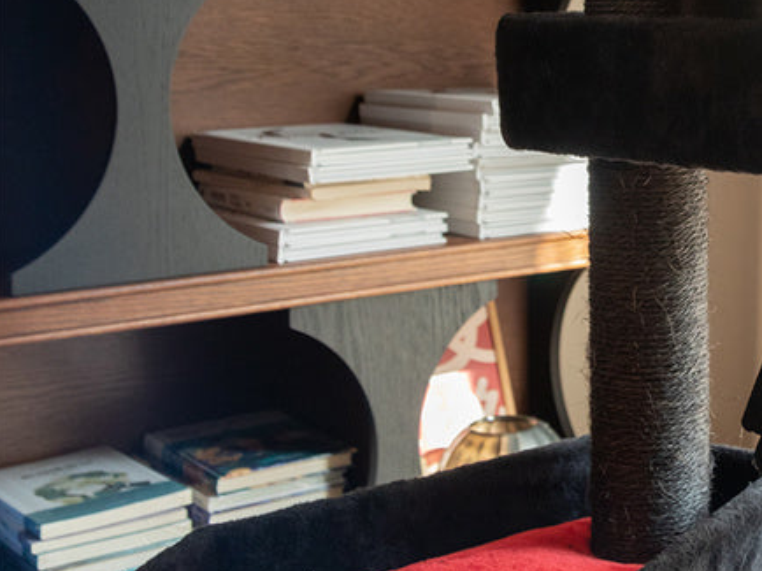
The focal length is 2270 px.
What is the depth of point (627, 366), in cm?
168.2
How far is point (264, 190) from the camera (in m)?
2.262
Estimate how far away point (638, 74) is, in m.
1.568
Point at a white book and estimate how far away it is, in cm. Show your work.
Location: (332, 151)
Edges: (195, 148), (473, 155)
Apparent size = sqrt((473 - 195)**2 + (155 - 148)**2) = 278 px
Actual size ~ 28.0 cm
Depth = focal length * actual size / apparent size = 2270 * 28.0 / 278 = 228.6 cm
